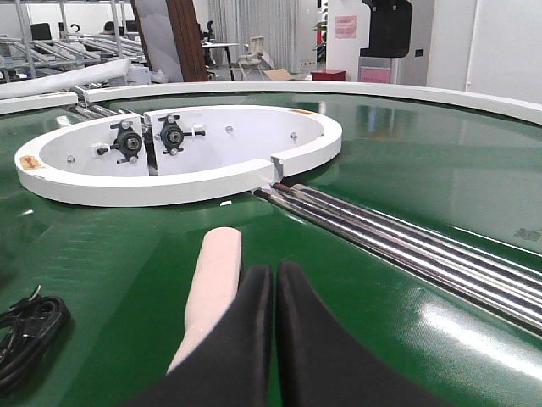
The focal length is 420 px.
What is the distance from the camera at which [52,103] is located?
140.5cm

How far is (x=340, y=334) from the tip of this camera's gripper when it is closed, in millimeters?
41

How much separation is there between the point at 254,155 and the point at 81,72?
114.7cm

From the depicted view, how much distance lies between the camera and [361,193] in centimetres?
65.7

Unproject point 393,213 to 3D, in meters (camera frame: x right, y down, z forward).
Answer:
(0.169, 0.032, 0.584)

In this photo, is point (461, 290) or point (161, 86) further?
point (161, 86)

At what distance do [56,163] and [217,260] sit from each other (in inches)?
23.84

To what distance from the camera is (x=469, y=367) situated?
12.66 inches

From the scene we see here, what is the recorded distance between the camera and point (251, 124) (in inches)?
44.24

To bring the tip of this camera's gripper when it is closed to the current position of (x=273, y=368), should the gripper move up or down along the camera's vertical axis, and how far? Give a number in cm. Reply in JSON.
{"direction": "down", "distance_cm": 10.7}

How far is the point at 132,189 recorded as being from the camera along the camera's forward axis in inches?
23.61

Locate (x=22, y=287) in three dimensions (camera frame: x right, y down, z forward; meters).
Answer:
(-0.259, 0.102, 0.439)

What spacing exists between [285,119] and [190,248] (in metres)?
0.632

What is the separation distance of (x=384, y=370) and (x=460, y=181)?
687mm

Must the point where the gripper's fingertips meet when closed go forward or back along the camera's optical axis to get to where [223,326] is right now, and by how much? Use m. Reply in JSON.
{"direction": "back", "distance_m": 0.036}

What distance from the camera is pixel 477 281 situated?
0.424m

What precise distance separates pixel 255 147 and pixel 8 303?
775 millimetres

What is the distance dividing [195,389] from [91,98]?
157.8cm

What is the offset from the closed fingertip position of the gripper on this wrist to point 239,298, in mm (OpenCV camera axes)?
(-8, -5, -23)

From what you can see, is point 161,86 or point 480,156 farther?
point 161,86

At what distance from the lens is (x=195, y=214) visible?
0.590 meters

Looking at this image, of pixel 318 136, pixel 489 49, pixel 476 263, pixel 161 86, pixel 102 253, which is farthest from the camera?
pixel 489 49

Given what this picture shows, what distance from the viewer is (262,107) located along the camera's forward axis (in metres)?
1.130

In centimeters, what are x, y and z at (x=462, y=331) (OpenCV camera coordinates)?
(16.2, 12.0, 35.9)

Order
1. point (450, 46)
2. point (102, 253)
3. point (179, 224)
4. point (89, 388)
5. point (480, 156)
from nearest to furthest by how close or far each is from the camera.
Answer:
point (89, 388)
point (102, 253)
point (179, 224)
point (480, 156)
point (450, 46)

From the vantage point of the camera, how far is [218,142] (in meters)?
1.149
